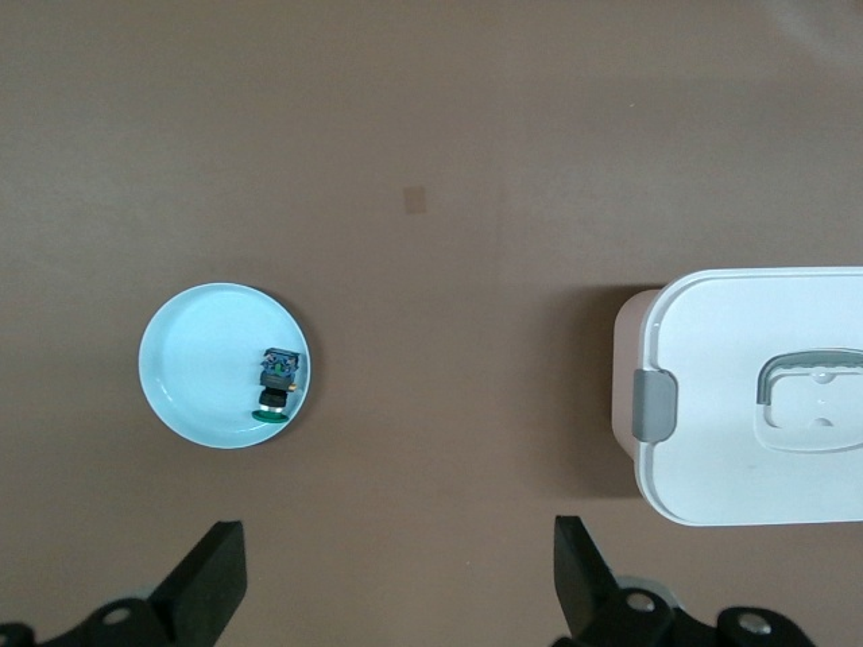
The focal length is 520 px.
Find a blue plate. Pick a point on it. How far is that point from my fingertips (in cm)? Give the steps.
Where the fingertips would meet: at (403, 526), depth ≈ 16.4 cm
Blue plate: at (189, 364), depth ≈ 58.2 cm
Ahead = object depth - fingertip depth = 58.2 - 16.4 = 41.8 cm
Right of the fingertips ≈ -26.6 cm
Down from the fingertips ≈ -2.3 cm
Straight-line distance = √(ahead² + right² + down²) = √(41.8² + (-26.6)² + (-2.3)²) = 49.6 cm
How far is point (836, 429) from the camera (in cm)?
46.7
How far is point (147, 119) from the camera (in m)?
0.553
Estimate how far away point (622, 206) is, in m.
0.585
